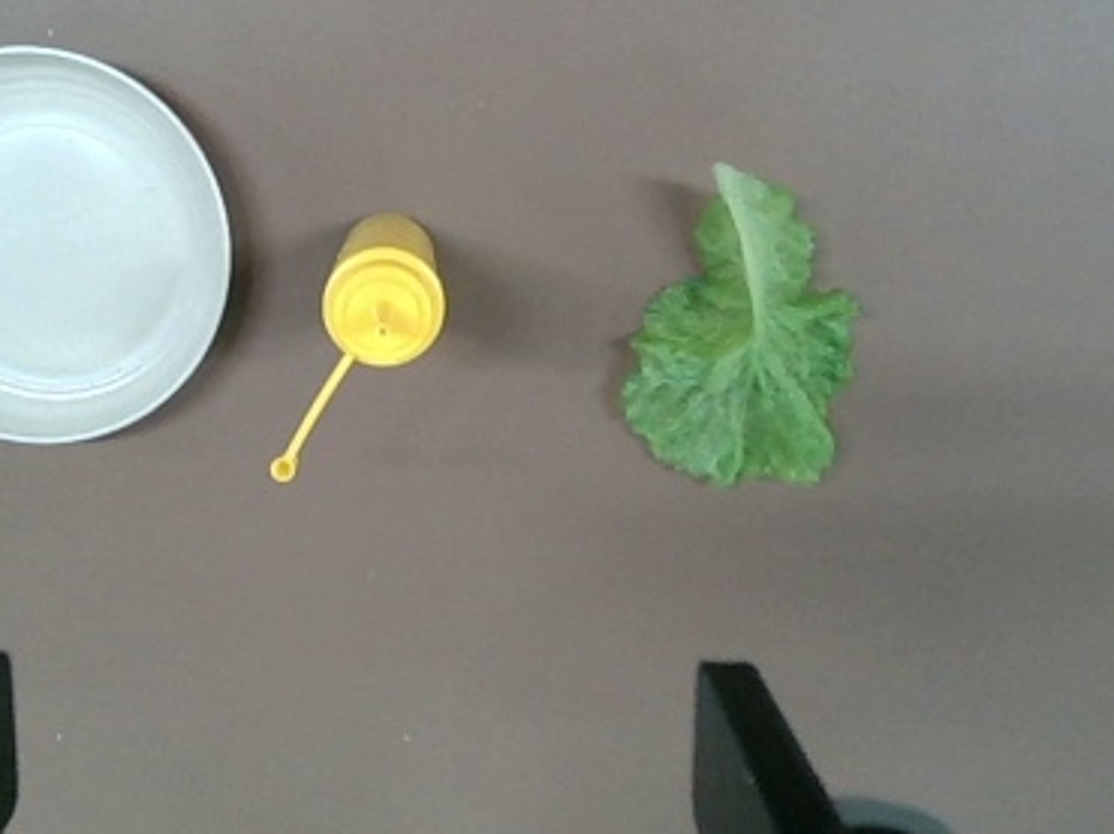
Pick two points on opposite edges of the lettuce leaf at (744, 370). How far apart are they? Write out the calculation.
Actual size ≈ 13.8 cm
Edge pixels: (698, 476), (808, 228)
Apparent size = √((808 - 698)² + (476 - 228)²) = 271 px
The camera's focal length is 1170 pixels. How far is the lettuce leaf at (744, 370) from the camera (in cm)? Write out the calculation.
Depth = focal length × actual size / apparent size = 1170 × 13.8 / 271 = 59.6 cm
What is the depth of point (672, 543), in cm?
61.6
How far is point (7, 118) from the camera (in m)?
0.58
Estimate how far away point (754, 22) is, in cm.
57.6
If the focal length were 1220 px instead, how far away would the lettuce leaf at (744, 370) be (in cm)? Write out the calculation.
Depth = focal length × actual size / apparent size = 1220 × 13.8 / 271 = 62.1 cm
